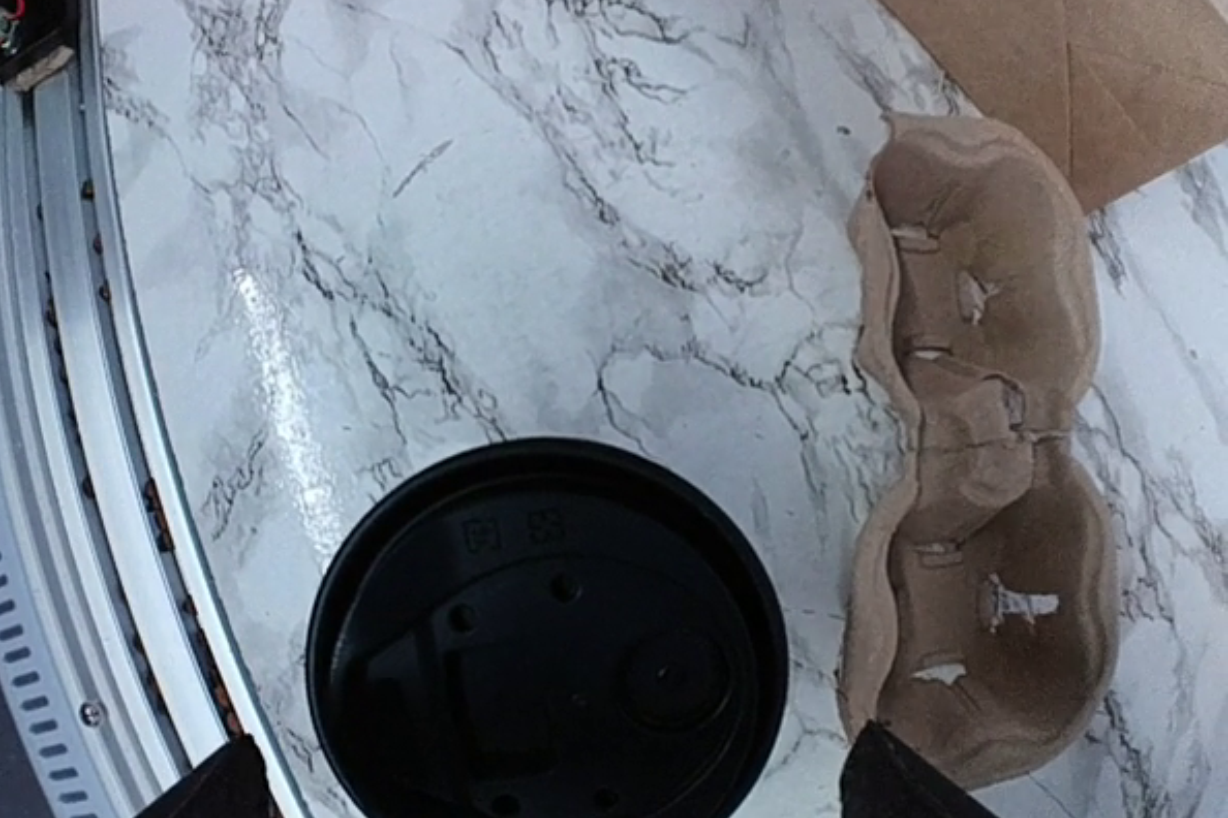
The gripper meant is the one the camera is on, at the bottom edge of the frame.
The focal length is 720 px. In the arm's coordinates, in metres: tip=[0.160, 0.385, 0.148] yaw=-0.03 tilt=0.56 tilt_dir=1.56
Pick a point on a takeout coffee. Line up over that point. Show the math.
Takeout coffee: pixel (548, 662)
Going straight down, the gripper lands at: (557, 747)
Gap right in the picture ≈ -0.001 m
Gap up in the picture ≈ 0.015 m
Picture right, in the arm's axes = (cos(yaw), sin(yaw)) = (cos(-0.03), sin(-0.03)) = (1.000, -0.030)
Picture up, in the arm's axes = (-sin(yaw), cos(yaw)) = (0.030, 1.000)
Move = gap right × picture right + gap up × picture up = -0.001 × (1.000, -0.030) + 0.015 × (0.030, 1.000) = (-0.001, 0.015) m
Target = tip + move = (0.160, 0.385) + (-0.001, 0.015) = (0.159, 0.400) m
Length of the move = √((-0.001)² + 0.015²) = 0.015 m
Lined up before moving (within 0.02 m)? 0.015 < 0.02, so yes
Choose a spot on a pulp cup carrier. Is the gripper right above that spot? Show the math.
Pulp cup carrier: pixel (980, 472)
Going straight down, the gripper lands at: (557, 747)
Gap right in the picture ≈ 0.128 m
Gap up in the picture ≈ 0.046 m
Picture right, in the arm's axes = (cos(yaw), sin(yaw)) = (cos(-0.03), sin(-0.03)) = (1.000, -0.030)
Picture up, in the arm's axes = (-sin(yaw), cos(yaw)) = (0.030, 1.000)
Move = gap right × picture right + gap up × picture up = 0.128 × (1.000, -0.030) + 0.046 × (0.030, 1.000) = (0.129, 0.042) m
Target = tip + move = (0.160, 0.385) + (0.129, 0.042) = (0.289, 0.427) m
Length of the move = √(0.129² + 0.042²) = 0.136 m
Lined up (within 0.02 m)? 0.136 ≥ 0.02, so no
